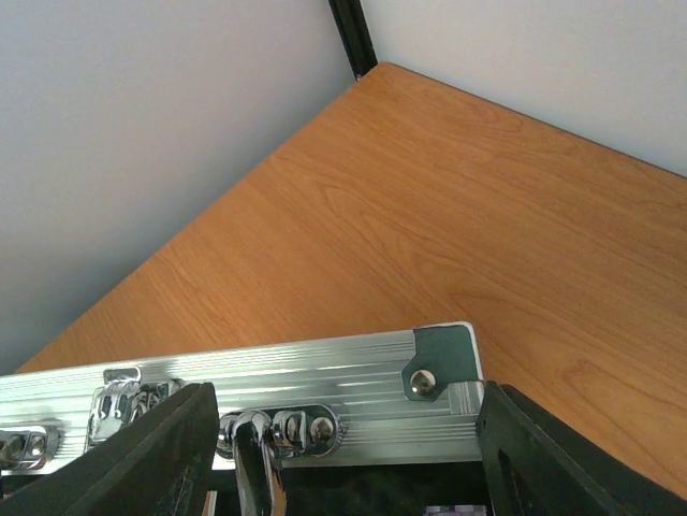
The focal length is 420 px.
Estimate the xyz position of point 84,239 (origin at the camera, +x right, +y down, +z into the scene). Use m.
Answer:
(-0.319, -0.022, 0.511)

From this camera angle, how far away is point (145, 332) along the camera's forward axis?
0.458m

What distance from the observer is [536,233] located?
0.374 m

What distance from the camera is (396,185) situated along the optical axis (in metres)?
0.454

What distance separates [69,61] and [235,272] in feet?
0.860

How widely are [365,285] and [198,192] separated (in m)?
0.304

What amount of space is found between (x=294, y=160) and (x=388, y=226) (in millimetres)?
169

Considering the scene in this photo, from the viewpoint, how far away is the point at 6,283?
1.582 ft

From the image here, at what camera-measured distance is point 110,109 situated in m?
0.452

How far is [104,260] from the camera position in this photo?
1.780ft

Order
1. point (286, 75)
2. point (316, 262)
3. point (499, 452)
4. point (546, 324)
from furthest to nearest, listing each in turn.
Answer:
point (286, 75) > point (316, 262) > point (546, 324) > point (499, 452)

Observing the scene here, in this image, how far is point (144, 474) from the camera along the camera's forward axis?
63mm

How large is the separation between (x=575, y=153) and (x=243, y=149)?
0.411 m

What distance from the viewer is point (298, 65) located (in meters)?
0.568

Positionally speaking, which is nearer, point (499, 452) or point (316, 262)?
point (499, 452)

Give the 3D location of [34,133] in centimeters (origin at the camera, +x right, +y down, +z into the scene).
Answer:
(-31.3, -12.5, 42.1)

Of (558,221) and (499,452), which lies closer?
(499,452)

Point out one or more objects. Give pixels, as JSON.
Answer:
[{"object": "ribbed aluminium lid", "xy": [322, 359]}]
